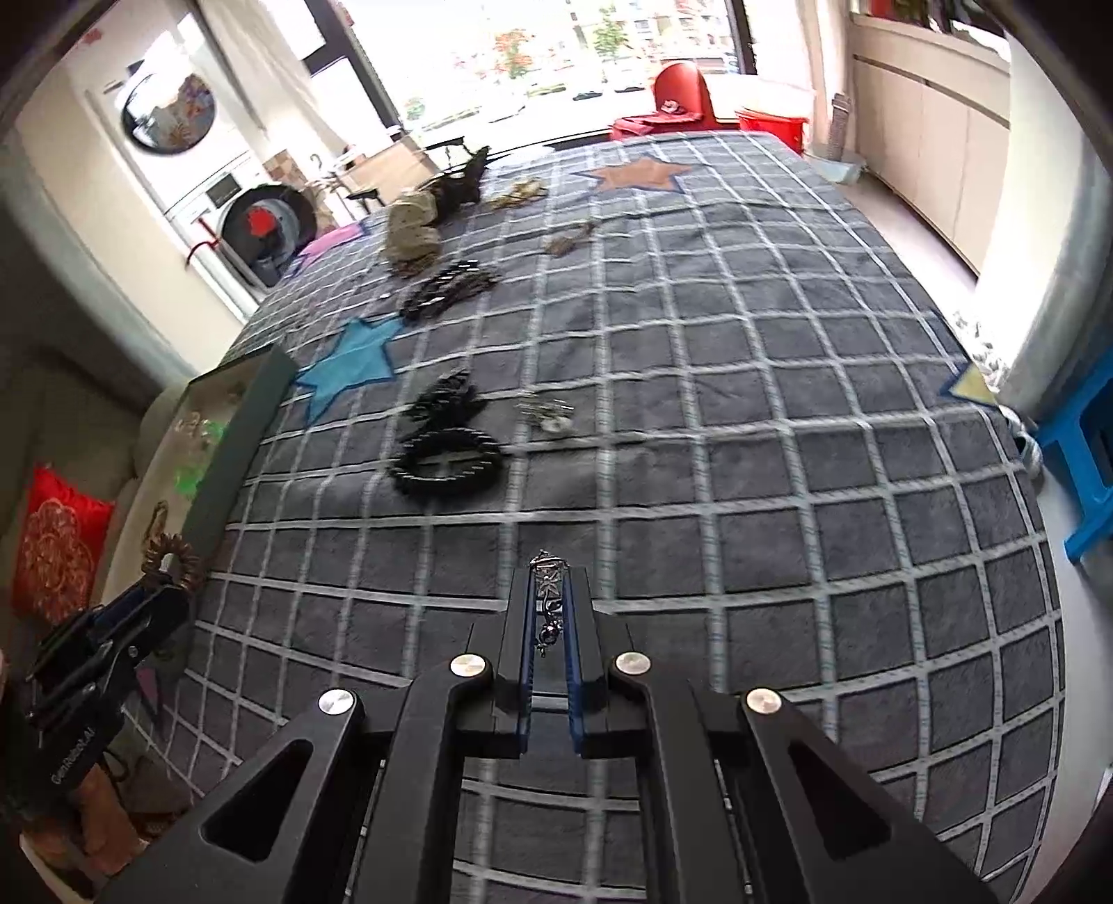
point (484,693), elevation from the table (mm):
91
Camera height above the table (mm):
164
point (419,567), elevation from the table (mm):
0
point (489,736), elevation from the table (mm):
96
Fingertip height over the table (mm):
40
